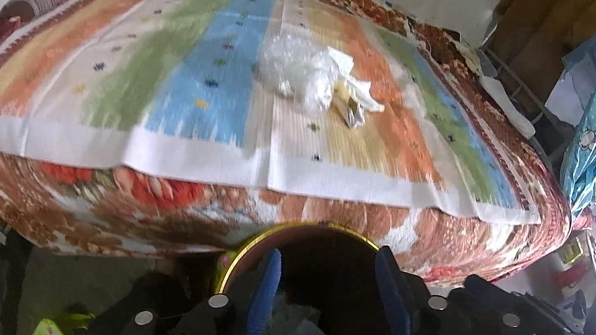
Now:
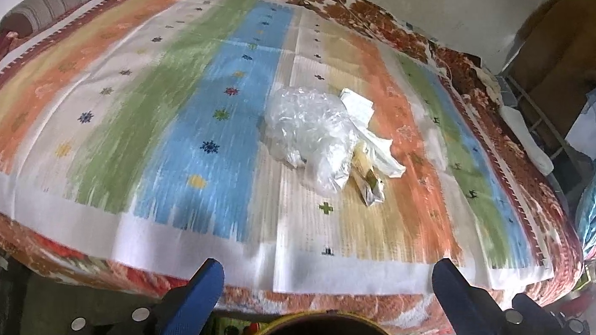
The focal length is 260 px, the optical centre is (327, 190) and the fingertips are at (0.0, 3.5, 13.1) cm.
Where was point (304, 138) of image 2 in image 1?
[293, 71]
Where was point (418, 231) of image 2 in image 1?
[399, 153]
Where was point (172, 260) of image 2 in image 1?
[177, 164]
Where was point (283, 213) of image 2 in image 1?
[276, 126]
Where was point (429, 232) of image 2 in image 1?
[409, 156]
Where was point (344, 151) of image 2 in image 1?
[327, 78]
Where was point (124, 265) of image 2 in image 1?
[131, 170]
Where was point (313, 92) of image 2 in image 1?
[299, 38]
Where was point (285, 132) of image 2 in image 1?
[277, 66]
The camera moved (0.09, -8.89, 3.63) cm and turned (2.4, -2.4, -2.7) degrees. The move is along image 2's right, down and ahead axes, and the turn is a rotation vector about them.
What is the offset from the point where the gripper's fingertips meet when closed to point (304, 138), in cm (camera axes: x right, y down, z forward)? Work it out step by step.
Match in image 1: (293, 71)
Lens distortion: too large to triangulate
Depth ≈ 28.8 cm
Right of the camera = (x − centre x) × depth ÷ focal length = (304 − 327) × 28.8 ÷ 260 = -2.5 cm
Down from the camera = (y − centre y) × depth ÷ focal length = (138 − 190) × 28.8 ÷ 260 = -5.8 cm
From the fingertips = (right, down, depth) − fingertips = (-2.5, -5.8, 28.8) − (0.0, 3.5, 13.1) = (-2.5, -9.3, 15.7) cm
Would closing now pinch that exact spot? no
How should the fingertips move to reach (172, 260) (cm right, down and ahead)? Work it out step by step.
Match in image 1: (177, 164)
Lens distortion: too large to triangulate
Depth ≈ 20.2 cm
Right of the camera ≈ -14.4 cm
Down from the camera ≈ 6.4 cm
From the fingertips = (right, down, depth) − fingertips = (-14.4, 6.4, 20.2) − (0.0, 3.5, 13.1) = (-14.4, 2.9, 7.1) cm
Would closing now pinch that exact spot? no
